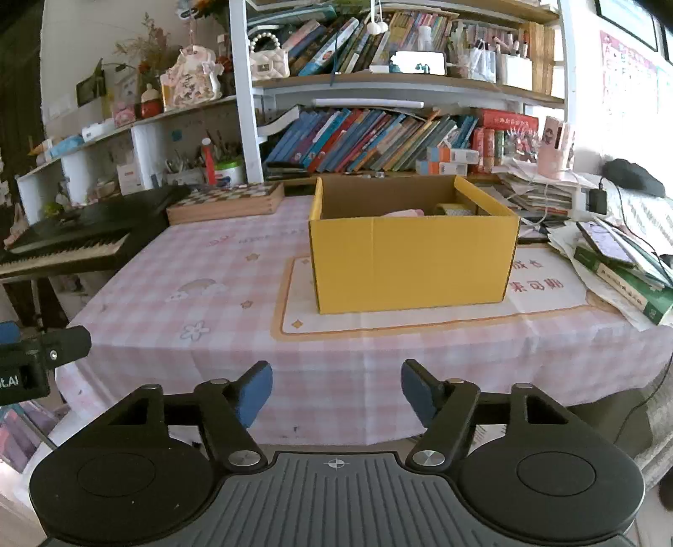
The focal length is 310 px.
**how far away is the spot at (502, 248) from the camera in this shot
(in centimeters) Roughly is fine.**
About 33 cm.

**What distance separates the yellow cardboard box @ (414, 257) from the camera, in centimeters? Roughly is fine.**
About 33 cm.

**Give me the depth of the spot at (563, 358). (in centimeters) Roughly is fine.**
About 33 cm.

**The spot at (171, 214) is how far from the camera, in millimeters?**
About 704 mm.

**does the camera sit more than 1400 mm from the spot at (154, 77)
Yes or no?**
No.

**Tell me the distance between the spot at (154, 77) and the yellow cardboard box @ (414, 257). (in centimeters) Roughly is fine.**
About 103 cm.

